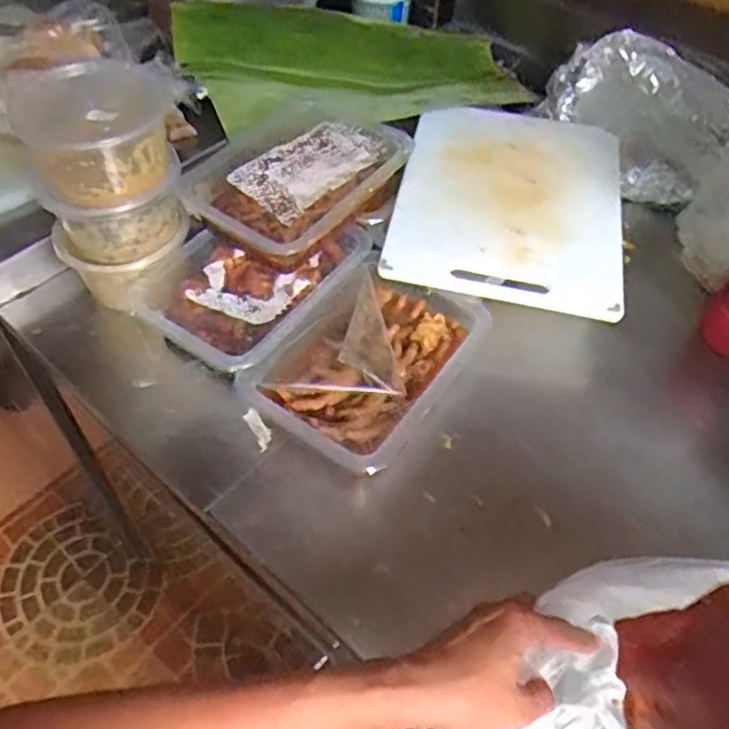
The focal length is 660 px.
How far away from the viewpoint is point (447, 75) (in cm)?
77.1

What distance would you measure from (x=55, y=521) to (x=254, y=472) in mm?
987

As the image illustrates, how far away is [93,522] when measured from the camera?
1.34m

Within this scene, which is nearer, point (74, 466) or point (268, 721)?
point (268, 721)

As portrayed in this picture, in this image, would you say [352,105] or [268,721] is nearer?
[268,721]

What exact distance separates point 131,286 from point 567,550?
1.371ft

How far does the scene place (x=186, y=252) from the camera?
59.4cm

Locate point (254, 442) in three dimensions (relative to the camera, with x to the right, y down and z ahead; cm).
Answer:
(-8.9, 6.3, 53.3)

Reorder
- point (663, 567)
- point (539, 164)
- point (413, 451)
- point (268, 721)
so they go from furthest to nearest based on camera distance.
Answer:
point (539, 164), point (413, 451), point (663, 567), point (268, 721)

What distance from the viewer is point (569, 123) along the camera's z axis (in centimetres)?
72.1

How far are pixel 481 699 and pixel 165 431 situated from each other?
36.2 cm

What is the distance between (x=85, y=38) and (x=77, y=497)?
92.9 centimetres

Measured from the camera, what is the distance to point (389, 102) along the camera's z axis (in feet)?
2.35

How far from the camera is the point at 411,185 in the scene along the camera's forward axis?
0.64 meters

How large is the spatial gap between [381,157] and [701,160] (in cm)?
35.3

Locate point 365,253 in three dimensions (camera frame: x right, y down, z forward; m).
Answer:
(0.001, -0.100, 0.598)

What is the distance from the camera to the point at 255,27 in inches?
28.42

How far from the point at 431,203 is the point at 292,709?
45.0cm

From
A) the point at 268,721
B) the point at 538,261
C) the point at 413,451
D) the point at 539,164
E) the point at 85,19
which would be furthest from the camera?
the point at 85,19

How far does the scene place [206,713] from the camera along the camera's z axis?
315 mm

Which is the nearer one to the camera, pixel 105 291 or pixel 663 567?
pixel 663 567

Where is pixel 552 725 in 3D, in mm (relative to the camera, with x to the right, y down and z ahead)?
(116, 222, 409)

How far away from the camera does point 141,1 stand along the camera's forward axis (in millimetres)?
832
